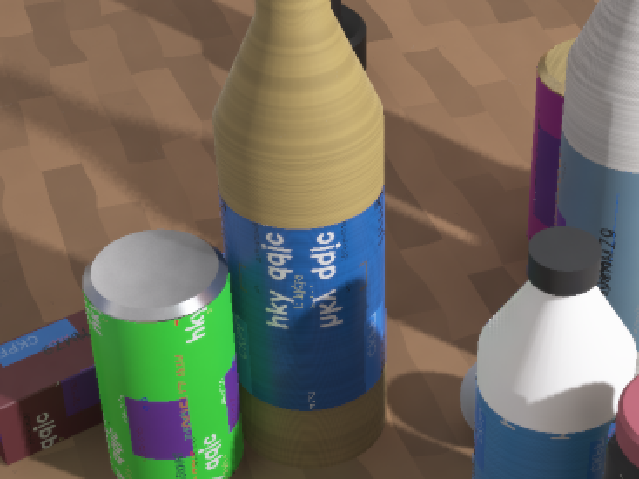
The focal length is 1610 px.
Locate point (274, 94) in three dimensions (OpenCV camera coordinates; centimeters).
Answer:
(-1.9, -6.1, 68.3)

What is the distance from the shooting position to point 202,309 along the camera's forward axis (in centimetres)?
72.0

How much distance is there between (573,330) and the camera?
2.135 ft

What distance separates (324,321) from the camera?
744 mm

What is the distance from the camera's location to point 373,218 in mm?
729

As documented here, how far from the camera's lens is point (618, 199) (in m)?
0.75

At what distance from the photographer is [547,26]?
1139 millimetres

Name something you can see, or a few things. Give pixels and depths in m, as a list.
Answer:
- bottle (545, 420): 0.662 m

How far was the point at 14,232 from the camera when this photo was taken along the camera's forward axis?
965 mm

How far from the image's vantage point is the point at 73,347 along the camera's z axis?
821 millimetres
